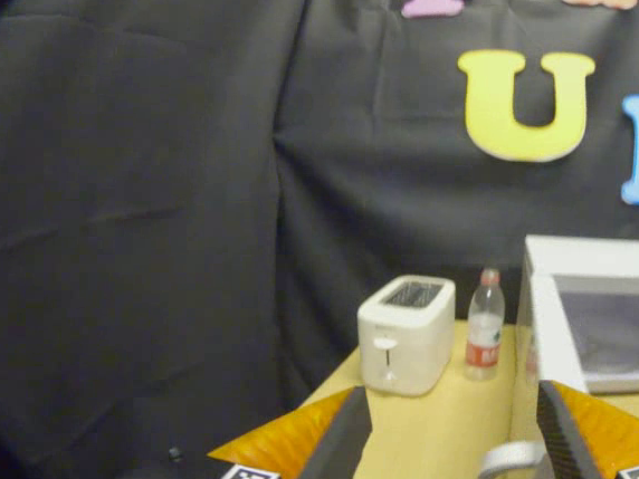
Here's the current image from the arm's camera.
Input: How far away from the viewer does the white toaster at (408, 333) sit?
Output: 517 mm
Input: What distance separates the white toaster at (408, 333) from the spot at pixel (498, 401)?
Output: 214 mm
Input: How far into the scene is the spot at pixel (408, 470), counting from the camera?
Output: 373 mm
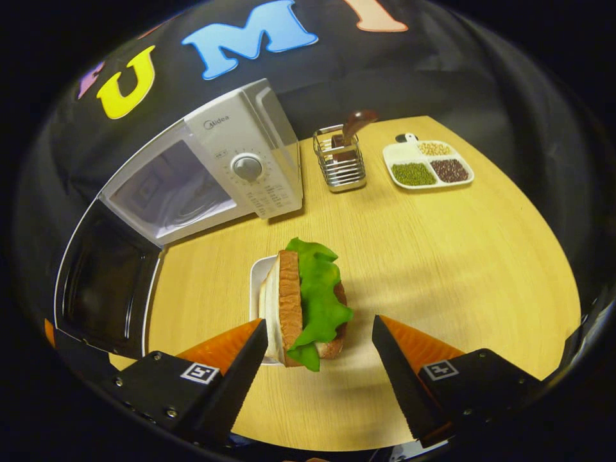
Input: How far away from the viewer does the spot at pixel (393, 138) sit?
Output: 420 mm
Input: What distance separates the spot at pixel (339, 90) from the spot at pixel (393, 138)?
Output: 223 mm
Input: How far into the scene is the spot at pixel (380, 265), counting from the camera?
Output: 255 mm
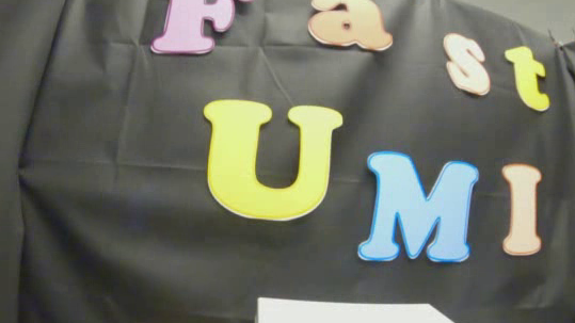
Input: How far away from the viewer does the spot at pixel (421, 306) sit?
Output: 710 mm
Input: What distance separates the spot at pixel (436, 59) from the spot at pixel (67, 0)?
Output: 1178 mm
Input: How far into the scene is the spot at pixel (299, 219), counting from the camera?
Output: 859 mm
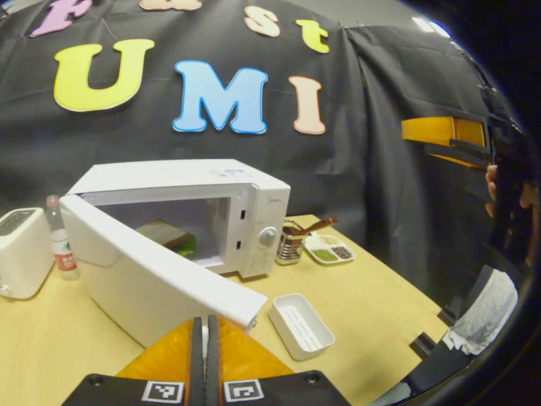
Input: How far away from the viewer does the spot at pixel (326, 264) sit?
Output: 688 mm
Input: What distance separates the microwave oven at (204, 214) from the food at (173, 239)?
Output: 133 mm
Input: How far into the scene is the microwave oven at (204, 214), counting from the camera?
Output: 615 mm
